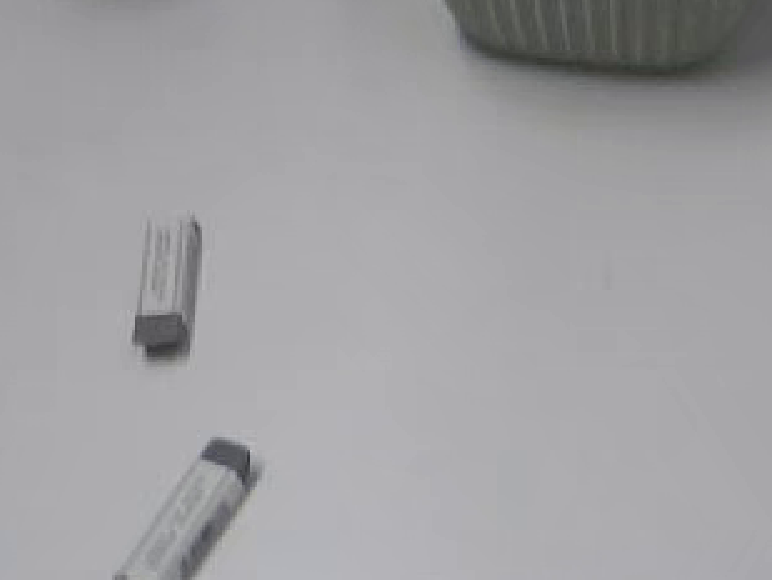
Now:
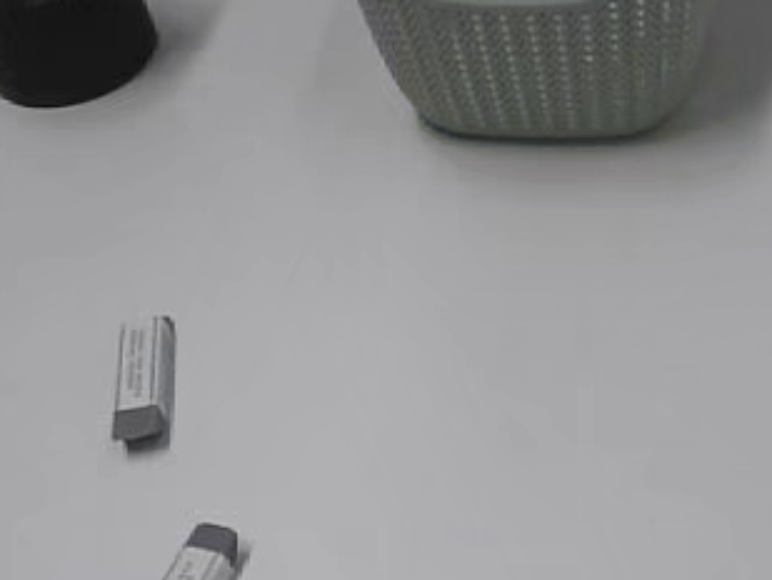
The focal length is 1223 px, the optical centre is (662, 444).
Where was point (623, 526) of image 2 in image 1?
[631, 480]
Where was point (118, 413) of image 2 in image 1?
[140, 318]
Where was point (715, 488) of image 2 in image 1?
[726, 451]
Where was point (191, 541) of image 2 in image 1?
[204, 455]
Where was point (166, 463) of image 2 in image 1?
[184, 372]
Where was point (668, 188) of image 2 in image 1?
[707, 132]
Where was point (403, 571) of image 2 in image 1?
[411, 504]
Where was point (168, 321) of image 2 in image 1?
[196, 227]
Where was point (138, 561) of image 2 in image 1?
[151, 469]
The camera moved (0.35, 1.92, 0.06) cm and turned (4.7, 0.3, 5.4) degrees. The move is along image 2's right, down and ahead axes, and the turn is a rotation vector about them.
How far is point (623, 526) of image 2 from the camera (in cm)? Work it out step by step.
Same point in image 1: (631, 480)
Lens distortion: small
Corrected for the turn = (631, 480) rotated by (-4.7, -0.3, -5.4) degrees = (633, 584)
Disparity in y = 584 - 526 = 58 px
Pixels from centre = 584 - 444 = 140 px
Depth = (focal length × move down - pixels from centre × move ahead) / disparity = (1223 × 1.92 - 140 × 0.06) / 58 = (2348.16 - 8.4) / 58 = 2339.76 / 58 = 40.3 cm
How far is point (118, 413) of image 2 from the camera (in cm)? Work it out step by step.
Same point in image 1: (140, 318)
Lens distortion: small
Corrected for the turn = (140, 318) rotated by (-4.7, -0.3, -5.4) degrees = (129, 468)
Disparity in y = 468 - 413 = 55 px
Pixels from centre = 468 - 444 = 24 px
Depth = (focal length × move down - pixels from centre × move ahead) / disparity = (1223 × 1.92 - 24 × 0.06) / 55 = (2348.16 - 1.44) / 55 = 2346.72 / 55 = 42.7 cm
